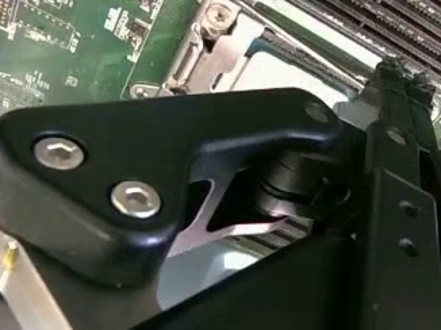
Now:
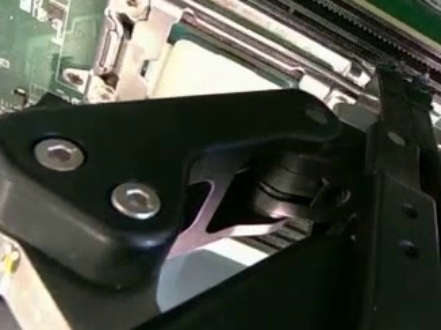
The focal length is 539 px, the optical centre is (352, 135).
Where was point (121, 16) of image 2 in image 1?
[204, 32]
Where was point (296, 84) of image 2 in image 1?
[355, 92]
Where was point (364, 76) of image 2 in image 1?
hidden
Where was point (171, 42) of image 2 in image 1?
[248, 55]
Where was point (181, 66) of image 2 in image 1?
[253, 78]
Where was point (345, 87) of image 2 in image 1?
hidden
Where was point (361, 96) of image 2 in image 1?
hidden
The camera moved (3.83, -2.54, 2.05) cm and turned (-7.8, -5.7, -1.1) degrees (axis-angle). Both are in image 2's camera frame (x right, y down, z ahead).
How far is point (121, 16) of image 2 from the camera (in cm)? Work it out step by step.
Match in image 1: (204, 32)
Lens distortion: small
Without the rotation = (204, 32) rotated by (7.8, 5.7, 1.1) degrees = (259, -46)
Shift in x = 259 - 121 = 138 px
Pixels from centre = 259 - 352 = -93 px
Depth = (focal length * move right - pixels from centre * move ahead) / shift = (539 * 3.83 - (-93) * 2.05) / 138 = (2064.37 - (-190.65)) / 138 = 2255.02 / 138 = 16.3 cm
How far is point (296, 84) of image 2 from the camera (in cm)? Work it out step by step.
Match in image 1: (355, 92)
Lens distortion: small
Without the rotation = (355, 92) rotated by (7.8, 5.7, 1.1) degrees = (411, 17)
Shift in x = 411 - 296 = 115 px
Pixels from centre = 411 - 352 = 59 px
Depth = (focal length * move right - pixels from centre * move ahead) / shift = (539 * 3.83 - 59 * 2.05) / 115 = (2064.37 - 120.95) / 115 = 1943.42 / 115 = 16.9 cm
